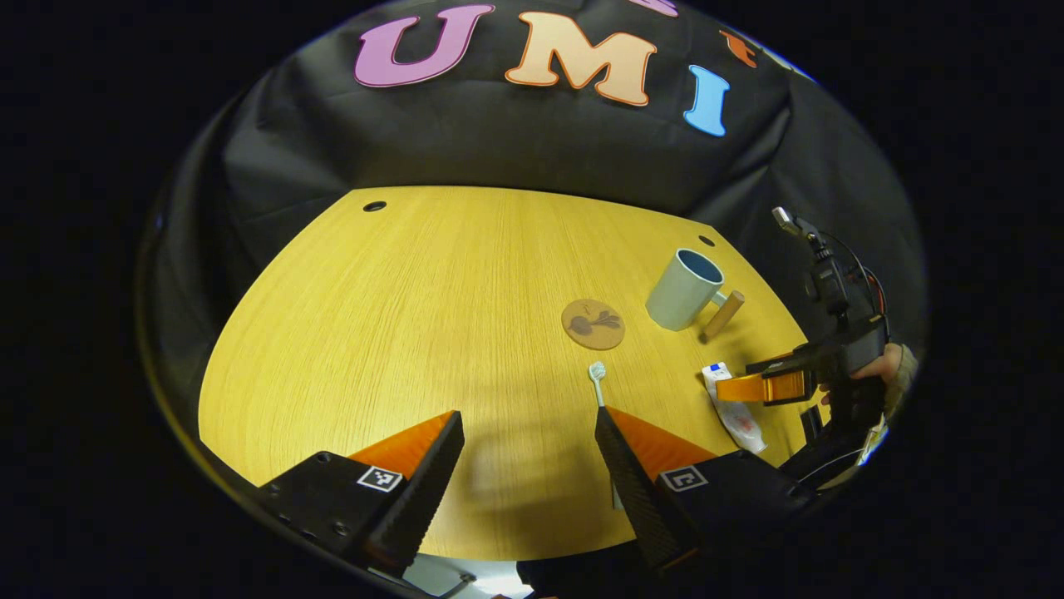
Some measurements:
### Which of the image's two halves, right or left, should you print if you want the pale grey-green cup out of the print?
left

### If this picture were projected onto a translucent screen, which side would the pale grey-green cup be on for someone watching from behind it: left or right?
left

